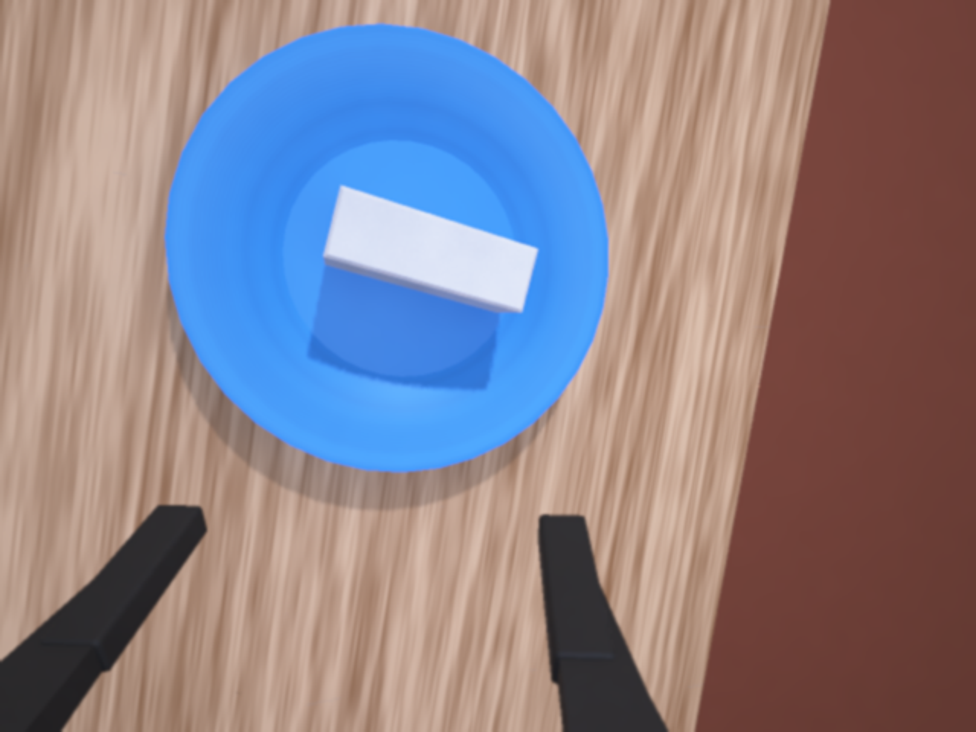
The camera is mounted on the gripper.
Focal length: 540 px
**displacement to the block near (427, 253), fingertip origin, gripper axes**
1 millimeter to the right, 33 millimeters up, 103 millimeters forward

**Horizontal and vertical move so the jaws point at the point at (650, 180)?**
99 millimeters to the right, 49 millimeters up

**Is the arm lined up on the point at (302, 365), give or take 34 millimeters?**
no

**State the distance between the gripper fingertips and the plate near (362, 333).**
124 millimeters

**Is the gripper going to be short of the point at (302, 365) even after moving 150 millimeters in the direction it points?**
no

